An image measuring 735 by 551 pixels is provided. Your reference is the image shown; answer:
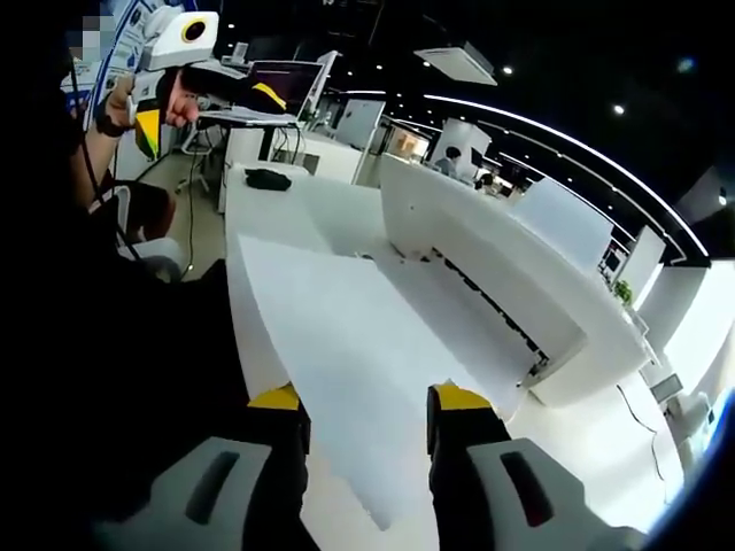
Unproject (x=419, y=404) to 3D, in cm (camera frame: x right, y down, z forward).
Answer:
(3.4, 8.5, 14.4)

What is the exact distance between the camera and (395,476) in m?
0.12

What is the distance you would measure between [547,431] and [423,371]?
19.3cm

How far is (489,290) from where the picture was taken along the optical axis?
0.30 metres

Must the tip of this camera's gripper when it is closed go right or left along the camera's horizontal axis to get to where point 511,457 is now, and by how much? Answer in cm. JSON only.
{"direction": "right", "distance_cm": 2.9}

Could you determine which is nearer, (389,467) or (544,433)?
(389,467)

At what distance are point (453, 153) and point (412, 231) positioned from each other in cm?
337.0

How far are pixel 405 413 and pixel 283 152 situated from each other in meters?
2.02

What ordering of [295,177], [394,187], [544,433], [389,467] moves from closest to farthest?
[389,467]
[544,433]
[394,187]
[295,177]

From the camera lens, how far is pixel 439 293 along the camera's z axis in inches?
12.07

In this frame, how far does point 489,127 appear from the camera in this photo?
402.0 centimetres

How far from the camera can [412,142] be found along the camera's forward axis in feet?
14.76

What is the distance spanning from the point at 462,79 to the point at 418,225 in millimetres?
3992

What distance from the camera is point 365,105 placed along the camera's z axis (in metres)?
2.34

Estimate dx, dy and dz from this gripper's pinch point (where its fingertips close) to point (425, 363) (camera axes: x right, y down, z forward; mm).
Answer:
(33, 11, 49)

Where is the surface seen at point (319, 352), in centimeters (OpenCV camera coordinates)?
(-3.1, 4.8, 14.7)

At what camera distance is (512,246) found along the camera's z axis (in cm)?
19.3

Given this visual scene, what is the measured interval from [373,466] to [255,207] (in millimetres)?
394

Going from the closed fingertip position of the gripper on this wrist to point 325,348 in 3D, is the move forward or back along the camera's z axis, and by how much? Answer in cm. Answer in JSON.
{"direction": "forward", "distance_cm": 2.4}

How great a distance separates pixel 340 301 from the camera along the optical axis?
0.20m

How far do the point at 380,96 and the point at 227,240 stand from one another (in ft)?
19.77

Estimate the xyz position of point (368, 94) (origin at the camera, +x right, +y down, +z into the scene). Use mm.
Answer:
(-9, -4401, 4588)

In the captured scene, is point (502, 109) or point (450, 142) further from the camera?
point (450, 142)

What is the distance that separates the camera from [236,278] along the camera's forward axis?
219mm

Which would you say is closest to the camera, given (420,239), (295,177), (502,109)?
(420,239)

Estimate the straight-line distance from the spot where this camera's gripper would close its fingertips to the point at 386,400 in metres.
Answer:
0.03

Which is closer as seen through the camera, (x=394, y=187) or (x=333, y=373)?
(x=333, y=373)
